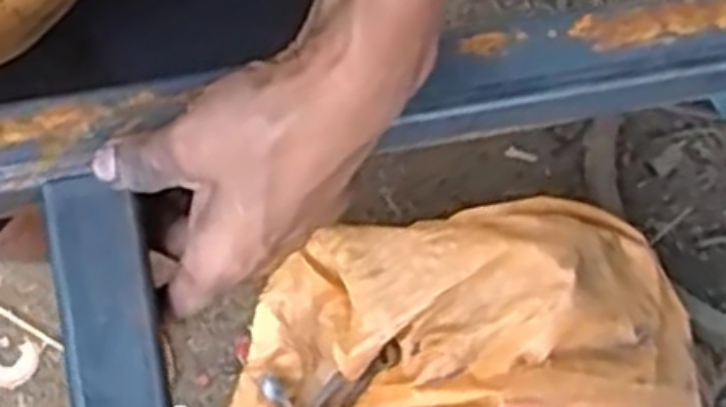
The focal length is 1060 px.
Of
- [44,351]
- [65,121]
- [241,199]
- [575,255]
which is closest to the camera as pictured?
[241,199]

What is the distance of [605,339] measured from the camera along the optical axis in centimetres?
107.4

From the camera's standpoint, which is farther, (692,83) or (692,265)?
(692,265)

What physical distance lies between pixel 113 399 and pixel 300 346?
0.839m

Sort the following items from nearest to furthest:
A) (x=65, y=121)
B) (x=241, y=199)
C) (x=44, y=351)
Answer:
(x=241, y=199)
(x=65, y=121)
(x=44, y=351)

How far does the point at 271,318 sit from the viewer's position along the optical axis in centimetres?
123.4

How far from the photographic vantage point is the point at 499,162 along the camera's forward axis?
1.382m

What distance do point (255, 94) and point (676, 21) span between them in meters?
0.201

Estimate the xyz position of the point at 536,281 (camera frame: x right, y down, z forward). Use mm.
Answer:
(170, 77, 1063)

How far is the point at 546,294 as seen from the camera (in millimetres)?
1057

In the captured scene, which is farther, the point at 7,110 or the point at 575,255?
the point at 575,255

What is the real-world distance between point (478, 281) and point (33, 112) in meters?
0.697

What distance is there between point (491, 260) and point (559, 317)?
0.089 metres

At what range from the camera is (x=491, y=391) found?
102.7 cm

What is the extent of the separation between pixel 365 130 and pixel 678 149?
1.051 metres

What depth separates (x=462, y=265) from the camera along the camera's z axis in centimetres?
104.8

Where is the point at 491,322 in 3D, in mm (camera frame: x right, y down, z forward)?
(127, 119, 1071)

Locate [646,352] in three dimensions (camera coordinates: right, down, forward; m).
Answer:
(0.286, 0.152, 1.104)

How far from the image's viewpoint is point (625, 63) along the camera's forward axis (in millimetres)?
477

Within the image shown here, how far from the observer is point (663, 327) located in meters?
1.139

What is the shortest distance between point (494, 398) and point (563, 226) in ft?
0.613

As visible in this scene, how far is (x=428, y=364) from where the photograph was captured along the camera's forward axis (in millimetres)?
1083
